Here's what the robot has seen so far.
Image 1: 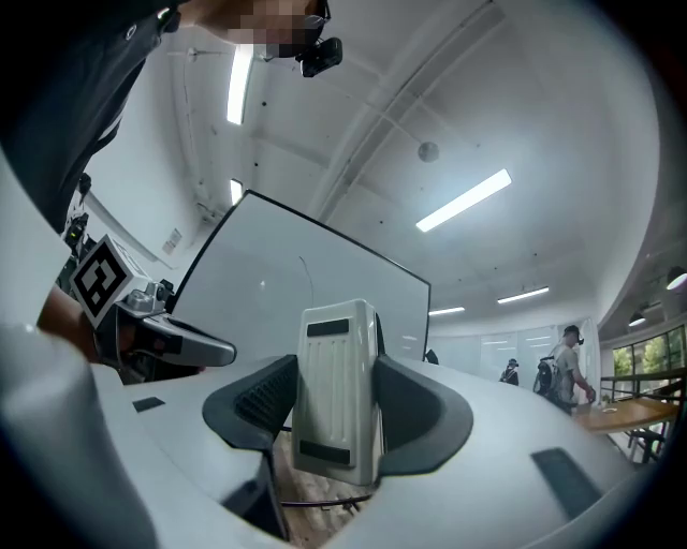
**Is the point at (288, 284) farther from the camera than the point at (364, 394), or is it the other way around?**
The point at (288, 284) sits farther back.

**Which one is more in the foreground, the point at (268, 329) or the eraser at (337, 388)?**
Looks like the eraser at (337, 388).

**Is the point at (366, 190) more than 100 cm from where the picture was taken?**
Yes

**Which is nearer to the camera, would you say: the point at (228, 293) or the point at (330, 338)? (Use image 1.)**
It looks like the point at (330, 338) is nearer.

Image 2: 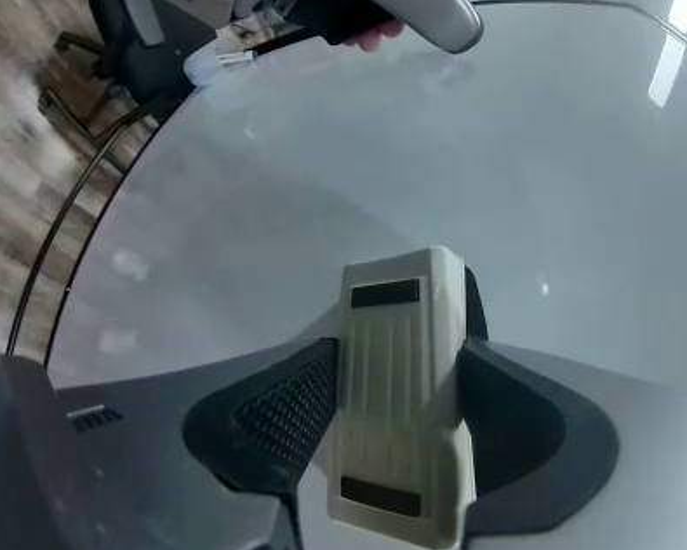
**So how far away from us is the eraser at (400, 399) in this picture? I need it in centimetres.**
Its depth is about 10.5 cm.

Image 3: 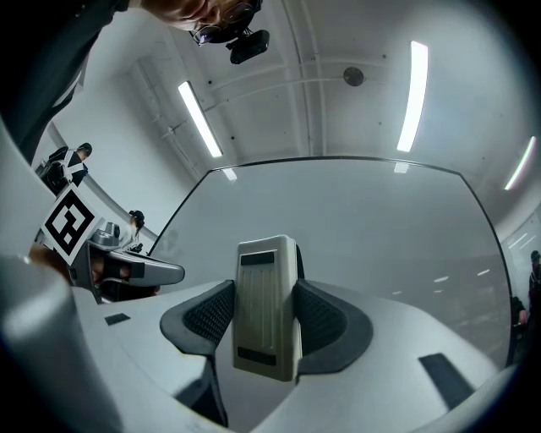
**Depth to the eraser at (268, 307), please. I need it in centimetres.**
8.9 cm, roughly.

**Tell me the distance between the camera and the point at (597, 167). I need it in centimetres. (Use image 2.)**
Around 10.1 cm.

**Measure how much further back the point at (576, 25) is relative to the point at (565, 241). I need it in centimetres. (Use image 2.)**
Just about 2.2 cm.

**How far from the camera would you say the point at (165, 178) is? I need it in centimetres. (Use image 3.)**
It's 210.8 cm away.

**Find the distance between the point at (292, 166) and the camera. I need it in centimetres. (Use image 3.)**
Maybe 43.3 cm.

